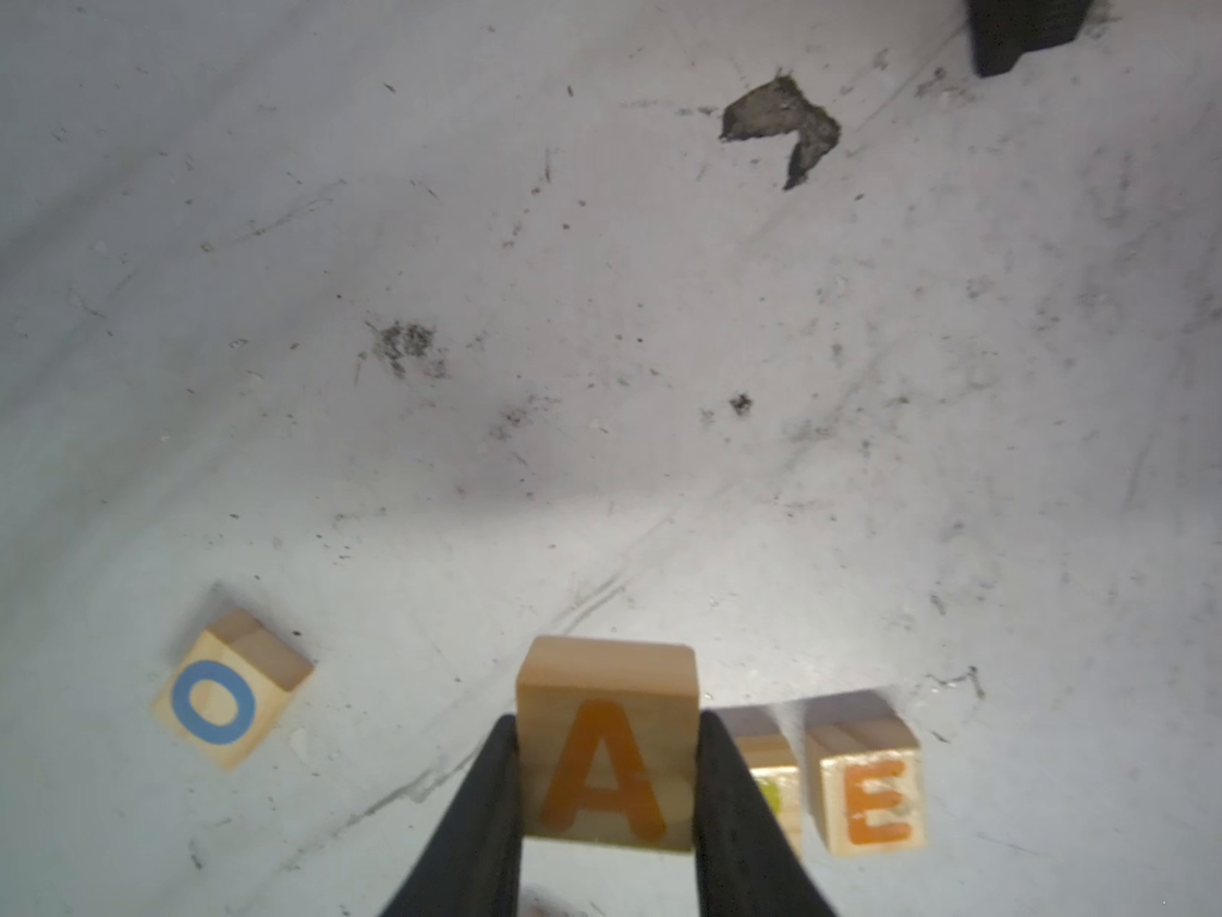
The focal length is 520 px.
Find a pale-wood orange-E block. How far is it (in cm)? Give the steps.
Pixel: (864, 759)
Opposite edges: (813, 792), (921, 780)
Span in pixels = √((921 - 813)² + (792 - 780)²) = 109 px
Real span ≈ 3.1 cm
Distance = focal length × real span / span in pixels = 520 × 3.1 / 109 = 14.8 cm
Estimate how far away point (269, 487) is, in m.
0.15
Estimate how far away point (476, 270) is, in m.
0.15
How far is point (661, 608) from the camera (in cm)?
15.8
